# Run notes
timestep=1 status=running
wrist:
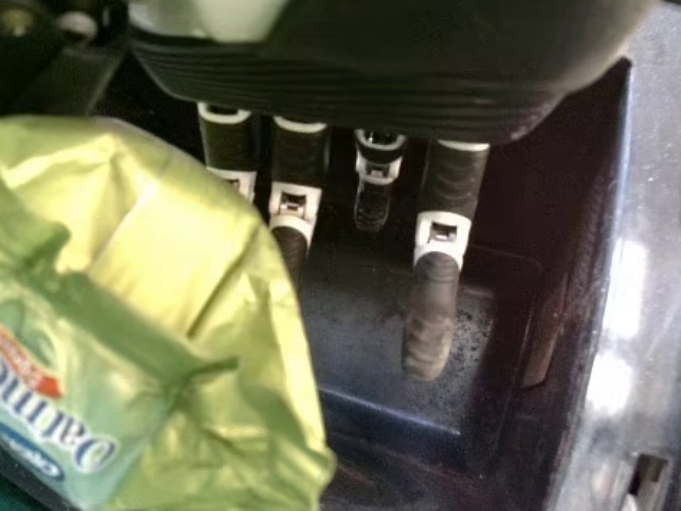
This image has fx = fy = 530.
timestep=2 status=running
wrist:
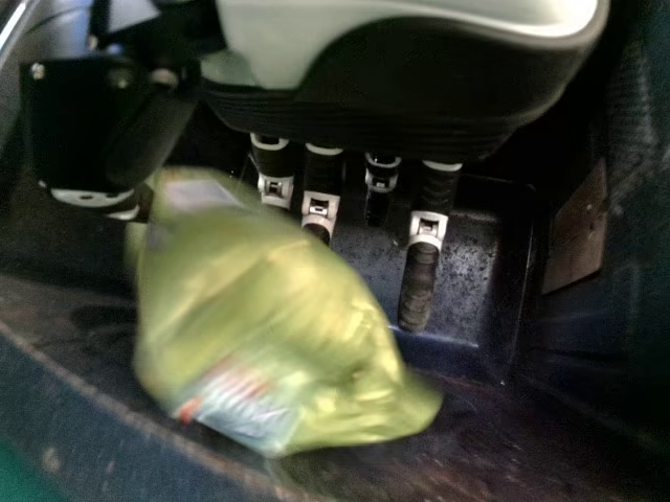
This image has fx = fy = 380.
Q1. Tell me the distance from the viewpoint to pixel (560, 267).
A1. It's about 202 millimeters away.

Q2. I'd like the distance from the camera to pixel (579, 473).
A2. The depth is 81 millimeters.

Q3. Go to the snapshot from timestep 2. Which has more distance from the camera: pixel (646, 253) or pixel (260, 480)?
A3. Pixel (646, 253) is deeper.

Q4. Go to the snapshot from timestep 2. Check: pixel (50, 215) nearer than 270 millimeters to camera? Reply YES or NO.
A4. YES.

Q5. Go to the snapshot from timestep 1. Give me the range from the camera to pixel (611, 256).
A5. About 143 millimeters.

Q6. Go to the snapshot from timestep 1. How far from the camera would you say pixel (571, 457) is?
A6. Around 130 millimeters.

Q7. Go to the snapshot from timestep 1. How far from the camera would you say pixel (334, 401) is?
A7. Pixel (334, 401) sits about 426 millimeters away.

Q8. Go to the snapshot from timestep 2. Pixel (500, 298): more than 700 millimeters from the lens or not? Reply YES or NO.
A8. NO.

